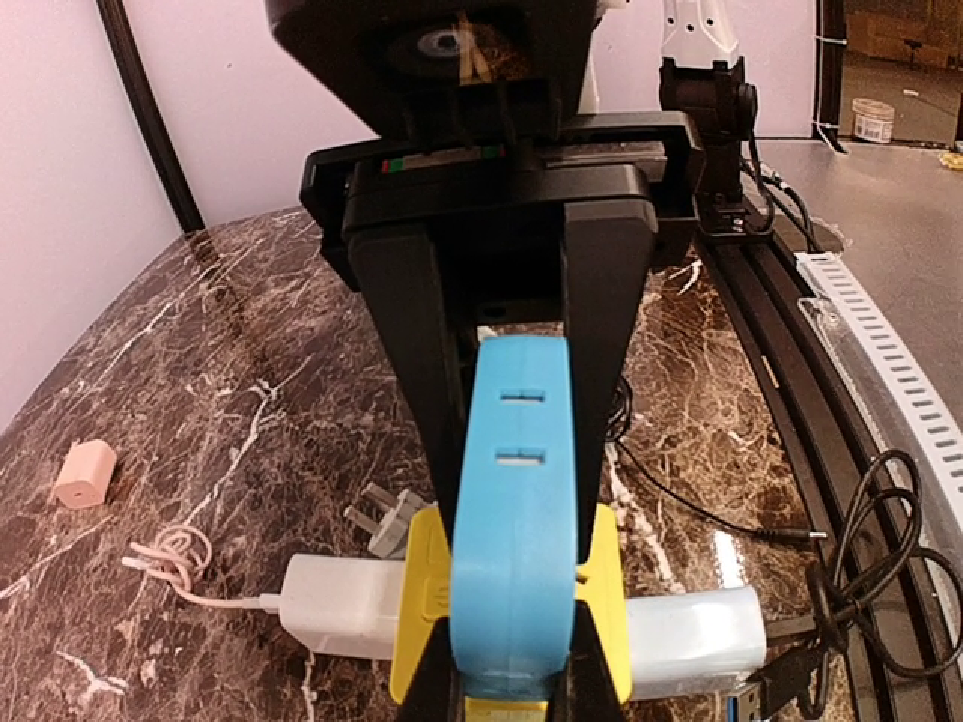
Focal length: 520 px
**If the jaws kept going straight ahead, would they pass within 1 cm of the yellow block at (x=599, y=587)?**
No

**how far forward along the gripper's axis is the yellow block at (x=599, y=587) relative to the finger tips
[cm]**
2.3 cm

